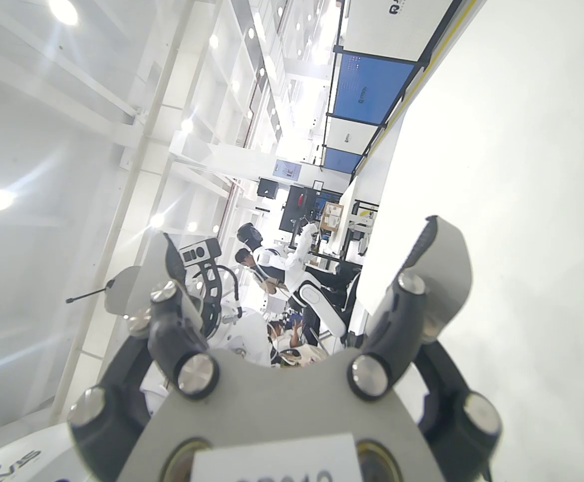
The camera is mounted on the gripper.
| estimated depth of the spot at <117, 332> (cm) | 621.9 |
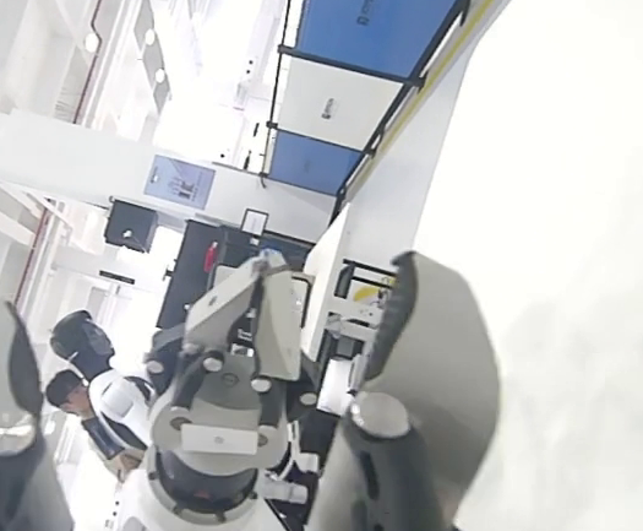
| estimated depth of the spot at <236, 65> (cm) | 829.8 |
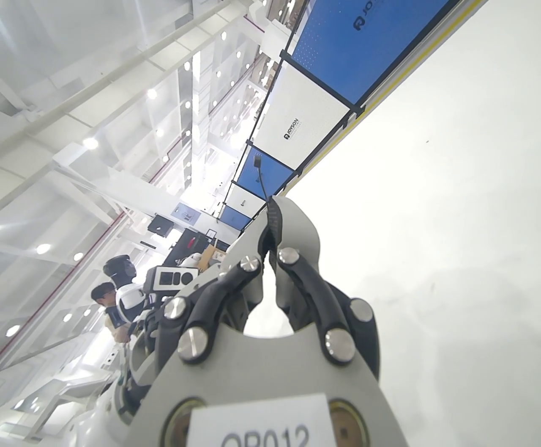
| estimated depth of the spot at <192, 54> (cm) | 668.0 |
